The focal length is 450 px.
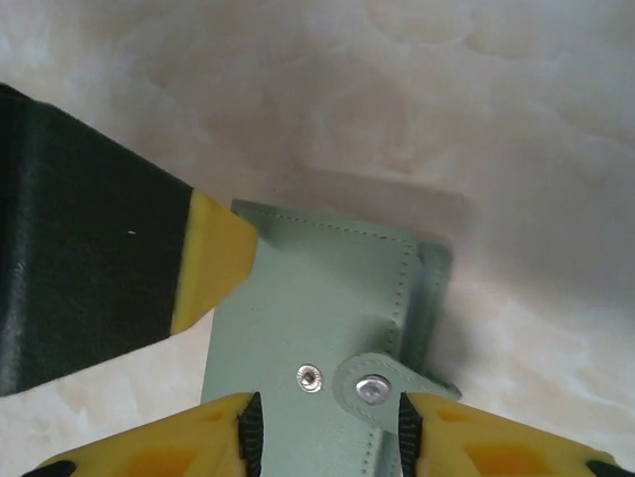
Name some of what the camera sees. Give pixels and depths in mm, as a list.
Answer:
- card holder [306, 309]: 141 mm

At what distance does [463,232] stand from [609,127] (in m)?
0.051

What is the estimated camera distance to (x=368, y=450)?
0.134 metres

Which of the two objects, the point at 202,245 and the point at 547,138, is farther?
the point at 547,138

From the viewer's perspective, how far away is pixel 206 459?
0.065 meters

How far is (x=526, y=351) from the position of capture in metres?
0.137

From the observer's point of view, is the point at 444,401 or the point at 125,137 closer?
the point at 444,401

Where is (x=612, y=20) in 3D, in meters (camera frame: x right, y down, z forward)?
(0.084, -0.062, 0.124)

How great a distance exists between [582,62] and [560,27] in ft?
0.041

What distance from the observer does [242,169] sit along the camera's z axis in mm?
175

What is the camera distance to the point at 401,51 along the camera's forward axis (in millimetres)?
149

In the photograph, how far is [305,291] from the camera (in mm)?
141

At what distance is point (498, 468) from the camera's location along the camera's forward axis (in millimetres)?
70

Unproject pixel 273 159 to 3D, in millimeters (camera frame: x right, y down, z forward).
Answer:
(-17, -30, 169)

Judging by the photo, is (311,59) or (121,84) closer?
(311,59)

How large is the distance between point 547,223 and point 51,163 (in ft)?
0.426

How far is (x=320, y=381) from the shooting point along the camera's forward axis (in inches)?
5.52

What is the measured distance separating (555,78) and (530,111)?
11 mm
